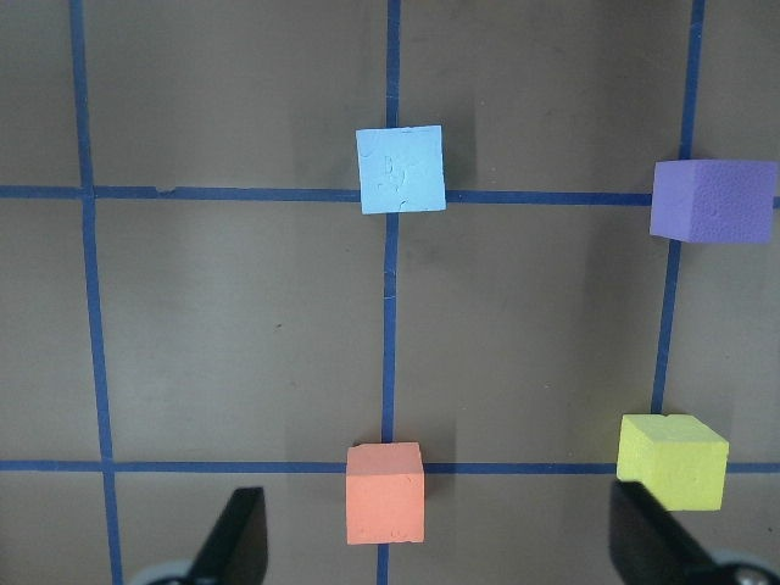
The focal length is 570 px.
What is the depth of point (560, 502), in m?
0.514
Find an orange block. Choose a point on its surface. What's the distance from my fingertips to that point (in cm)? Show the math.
Where the fingertips would meet: pixel (434, 496), depth ~ 16.0 cm
Orange block: pixel (386, 491), depth ~ 44.4 cm
Forward = object depth - fingertip depth = 44.4 - 16.0 = 28.4 cm
Right of the fingertips ~ -1.6 cm
Down from the fingertips ~ 9.8 cm
Distance = sqrt(forward**2 + right**2 + down**2) = sqrt(28.4**2 + (-1.6)**2 + 9.8**2) = 30.1 cm
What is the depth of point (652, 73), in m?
0.447
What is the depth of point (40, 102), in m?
0.441
